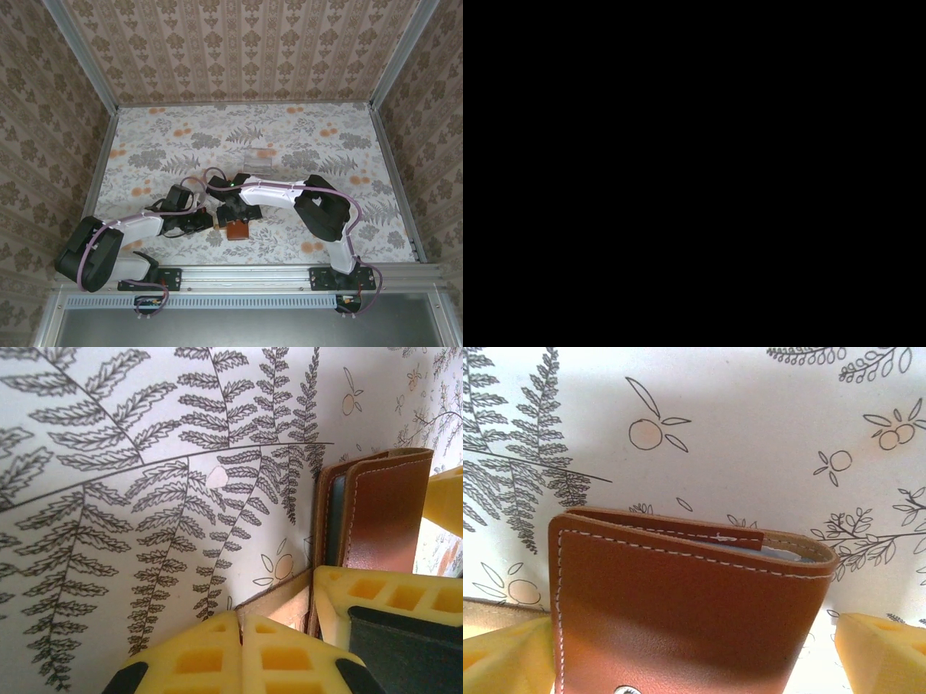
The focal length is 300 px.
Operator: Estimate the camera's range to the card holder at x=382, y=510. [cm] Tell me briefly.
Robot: Maybe 11.9cm.
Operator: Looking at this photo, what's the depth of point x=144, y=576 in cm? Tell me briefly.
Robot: Depth: 7.2cm.
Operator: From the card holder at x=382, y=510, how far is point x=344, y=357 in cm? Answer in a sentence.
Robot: The distance is about 6.0cm.
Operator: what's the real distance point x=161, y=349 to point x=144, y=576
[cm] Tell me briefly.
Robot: Somewhere around 5.0cm.
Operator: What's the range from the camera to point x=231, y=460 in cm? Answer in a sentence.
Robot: Point x=231, y=460 sits about 8.1cm away.
